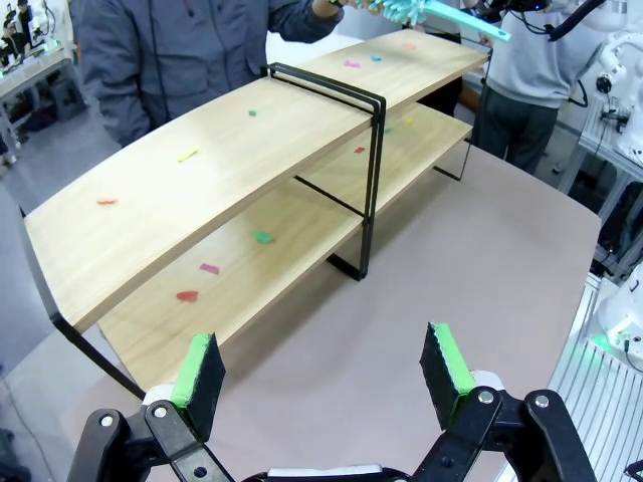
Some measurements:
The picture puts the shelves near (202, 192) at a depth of 13 inches.
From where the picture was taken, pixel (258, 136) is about 16 inches away.
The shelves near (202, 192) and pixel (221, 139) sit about 4 inches from each other.
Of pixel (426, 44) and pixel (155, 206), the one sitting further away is pixel (426, 44).
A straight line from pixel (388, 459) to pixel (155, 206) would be 18 inches long.
